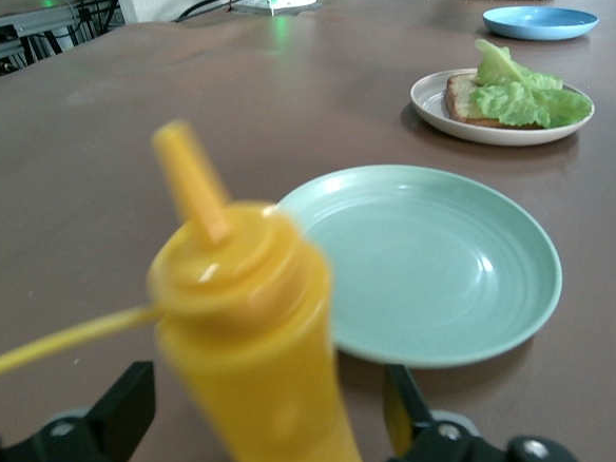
viewer distance to point (158, 190): 0.392 m
the bottle at (250, 335) depth: 0.096 m
point (229, 175) depth beyond point (37, 397): 0.182 m
